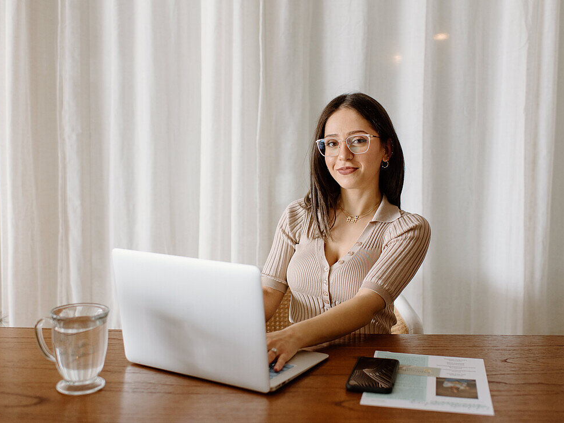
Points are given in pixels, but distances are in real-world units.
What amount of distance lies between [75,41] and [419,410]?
208cm

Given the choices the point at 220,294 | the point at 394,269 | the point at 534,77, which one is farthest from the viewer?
the point at 534,77

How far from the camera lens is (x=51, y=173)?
7.70 feet

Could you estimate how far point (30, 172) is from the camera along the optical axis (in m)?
2.27

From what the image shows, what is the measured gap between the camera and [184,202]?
2325 mm

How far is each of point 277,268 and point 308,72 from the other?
0.96 meters

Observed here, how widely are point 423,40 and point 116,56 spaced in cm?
131

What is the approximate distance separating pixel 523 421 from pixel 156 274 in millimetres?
672

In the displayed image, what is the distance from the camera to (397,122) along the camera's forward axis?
2.24 meters

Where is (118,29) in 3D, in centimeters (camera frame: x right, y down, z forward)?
(-70, -78, 225)

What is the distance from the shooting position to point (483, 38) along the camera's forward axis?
7.12 feet

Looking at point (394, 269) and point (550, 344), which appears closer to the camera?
point (550, 344)

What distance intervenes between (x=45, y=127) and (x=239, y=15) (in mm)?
986

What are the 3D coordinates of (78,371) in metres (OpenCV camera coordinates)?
(-0.36, 0.28, 0.93)

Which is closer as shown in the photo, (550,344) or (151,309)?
(151,309)

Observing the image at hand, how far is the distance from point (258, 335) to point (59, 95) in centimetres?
182

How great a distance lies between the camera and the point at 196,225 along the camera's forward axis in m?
2.35

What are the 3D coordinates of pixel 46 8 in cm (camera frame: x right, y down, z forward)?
(-103, -88, 229)

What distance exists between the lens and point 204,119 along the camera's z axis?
7.39ft

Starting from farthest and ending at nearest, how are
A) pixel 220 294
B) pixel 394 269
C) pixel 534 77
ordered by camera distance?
pixel 534 77, pixel 394 269, pixel 220 294

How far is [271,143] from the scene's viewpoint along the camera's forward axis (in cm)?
225

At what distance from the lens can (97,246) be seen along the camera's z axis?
2362 mm

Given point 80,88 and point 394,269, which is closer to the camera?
point 394,269
